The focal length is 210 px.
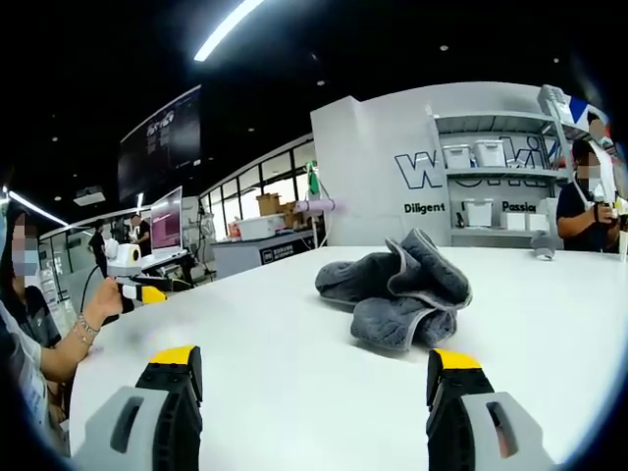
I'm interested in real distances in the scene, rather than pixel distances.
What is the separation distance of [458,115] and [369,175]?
1.538 m

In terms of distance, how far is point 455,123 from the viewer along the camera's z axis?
1.568m

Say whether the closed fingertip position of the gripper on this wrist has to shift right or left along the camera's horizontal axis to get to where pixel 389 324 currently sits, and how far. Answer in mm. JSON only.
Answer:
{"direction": "right", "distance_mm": 84}

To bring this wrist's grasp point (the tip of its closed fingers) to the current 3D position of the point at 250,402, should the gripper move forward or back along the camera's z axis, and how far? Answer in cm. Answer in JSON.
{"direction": "forward", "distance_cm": 4.7}

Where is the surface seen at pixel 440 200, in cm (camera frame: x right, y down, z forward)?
(164.3, -67.1, 228.7)

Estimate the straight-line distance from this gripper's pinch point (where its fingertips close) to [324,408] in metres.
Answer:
0.110

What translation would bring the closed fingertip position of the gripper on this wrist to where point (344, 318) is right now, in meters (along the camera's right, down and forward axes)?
(0.043, 0.065, 0.228)

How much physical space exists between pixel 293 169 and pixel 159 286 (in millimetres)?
4240

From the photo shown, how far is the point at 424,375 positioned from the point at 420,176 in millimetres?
2792

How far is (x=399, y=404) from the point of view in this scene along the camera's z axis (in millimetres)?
150

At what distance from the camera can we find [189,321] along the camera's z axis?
1.274 feet

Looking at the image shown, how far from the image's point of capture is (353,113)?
8.363 ft

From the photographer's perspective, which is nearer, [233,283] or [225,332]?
[225,332]

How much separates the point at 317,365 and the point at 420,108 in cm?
317.4

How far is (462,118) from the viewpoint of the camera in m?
1.409

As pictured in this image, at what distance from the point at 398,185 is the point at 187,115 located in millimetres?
2624

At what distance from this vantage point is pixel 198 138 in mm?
551

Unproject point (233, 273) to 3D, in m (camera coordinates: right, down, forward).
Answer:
(-1.100, 0.290, 2.619)

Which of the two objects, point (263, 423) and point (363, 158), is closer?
point (263, 423)

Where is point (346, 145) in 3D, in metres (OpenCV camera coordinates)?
(0.477, -1.577, 2.752)

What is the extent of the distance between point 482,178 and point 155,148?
3139mm

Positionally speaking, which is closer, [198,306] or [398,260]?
[398,260]

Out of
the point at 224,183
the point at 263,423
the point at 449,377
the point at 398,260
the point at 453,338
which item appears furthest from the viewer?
the point at 224,183

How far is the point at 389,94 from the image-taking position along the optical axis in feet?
7.297

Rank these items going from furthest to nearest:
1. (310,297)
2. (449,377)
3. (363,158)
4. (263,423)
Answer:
(363,158) > (310,297) > (263,423) > (449,377)

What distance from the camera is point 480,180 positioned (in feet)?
6.241

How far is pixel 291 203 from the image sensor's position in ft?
9.824
